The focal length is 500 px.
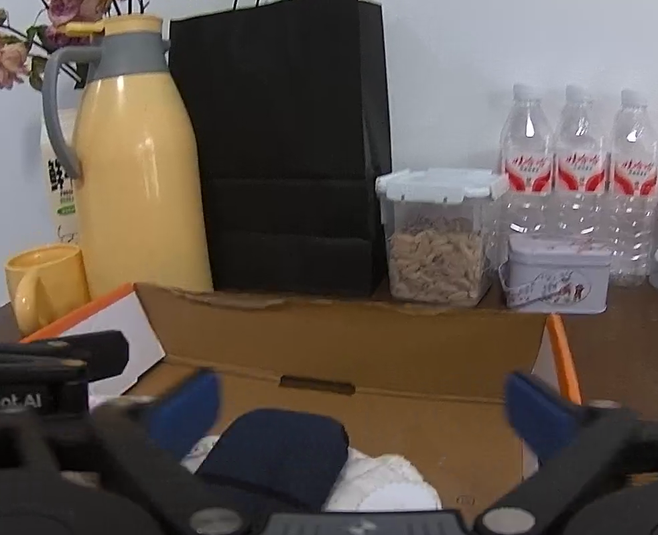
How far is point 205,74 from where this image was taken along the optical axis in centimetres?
54.3

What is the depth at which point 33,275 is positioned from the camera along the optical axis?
43.9 cm

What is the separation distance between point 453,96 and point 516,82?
77 millimetres

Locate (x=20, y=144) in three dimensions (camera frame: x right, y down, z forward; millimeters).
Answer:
(-602, -232, 812)

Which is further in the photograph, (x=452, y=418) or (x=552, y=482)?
(x=452, y=418)

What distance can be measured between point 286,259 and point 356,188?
4.61 inches

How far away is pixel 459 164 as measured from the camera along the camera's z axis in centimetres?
58.0

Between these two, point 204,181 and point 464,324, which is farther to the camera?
point 204,181

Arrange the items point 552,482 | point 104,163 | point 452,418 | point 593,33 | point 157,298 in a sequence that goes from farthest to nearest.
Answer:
point 593,33 > point 104,163 > point 157,298 > point 452,418 > point 552,482

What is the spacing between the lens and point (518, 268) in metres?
0.46

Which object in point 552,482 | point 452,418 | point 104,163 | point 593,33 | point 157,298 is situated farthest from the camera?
point 593,33

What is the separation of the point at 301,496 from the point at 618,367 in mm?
283

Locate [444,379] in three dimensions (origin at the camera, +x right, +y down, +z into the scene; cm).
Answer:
(7.9, 7.8, 33.1)

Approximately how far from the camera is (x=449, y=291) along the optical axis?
0.49 meters

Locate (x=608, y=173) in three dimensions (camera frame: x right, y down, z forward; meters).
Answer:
(0.310, -0.104, 0.486)

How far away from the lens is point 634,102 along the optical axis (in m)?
0.46

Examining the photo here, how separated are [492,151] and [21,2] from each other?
0.88 metres

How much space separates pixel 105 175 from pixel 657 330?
54.7cm

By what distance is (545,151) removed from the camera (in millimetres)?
505

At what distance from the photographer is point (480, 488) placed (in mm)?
249

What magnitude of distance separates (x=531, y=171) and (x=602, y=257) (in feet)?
0.42

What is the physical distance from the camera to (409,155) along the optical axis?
23.47 inches

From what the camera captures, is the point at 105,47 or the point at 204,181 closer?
the point at 105,47
